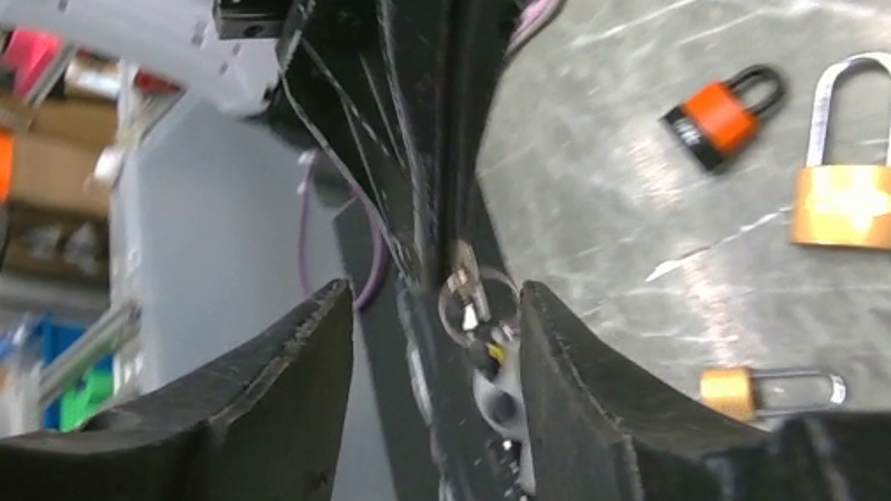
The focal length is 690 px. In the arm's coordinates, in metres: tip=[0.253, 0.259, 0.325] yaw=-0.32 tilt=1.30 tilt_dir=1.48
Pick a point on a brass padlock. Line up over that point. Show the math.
Brass padlock: pixel (846, 204)
Going straight down, the gripper lands at: (813, 392)
Offset right in the picture: about 0.036 m
Offset up in the picture: about 0.095 m
Picture right, in the arm's axes = (cos(yaw), sin(yaw)) = (cos(-0.32), sin(-0.32)) = (0.949, -0.315)
Picture up, in the arm's axes = (-sin(yaw), cos(yaw)) = (0.315, 0.949)
Move = offset right * picture right + offset up * picture up = 0.036 * (0.949, -0.315) + 0.095 * (0.315, 0.949) = (0.064, 0.079) m
Goal = tip + move = (0.253, 0.259) + (0.064, 0.079) = (0.317, 0.338) m
Length of the move = sqrt(0.064^2 + 0.079^2) = 0.102 m
Lined up already (within 0.02 m)? 0.102 >= 0.02, so no
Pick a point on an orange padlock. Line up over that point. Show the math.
Orange padlock: pixel (714, 122)
Going straight down, the gripper lands at: (813, 392)
Offset right in the picture: about -0.027 m
Offset up in the picture: about 0.163 m
Picture right, in the arm's axes = (cos(yaw), sin(yaw)) = (cos(-0.32), sin(-0.32)) = (0.949, -0.315)
Picture up, in the arm's axes = (-sin(yaw), cos(yaw)) = (0.315, 0.949)
Move = offset right * picture right + offset up * picture up = -0.027 * (0.949, -0.315) + 0.163 * (0.315, 0.949) = (0.026, 0.163) m
Goal = tip + move = (0.253, 0.259) + (0.026, 0.163) = (0.279, 0.422) m
Length of the move = sqrt(0.026^2 + 0.163^2) = 0.165 m
Lined up already (within 0.02 m)? 0.165 >= 0.02, so no
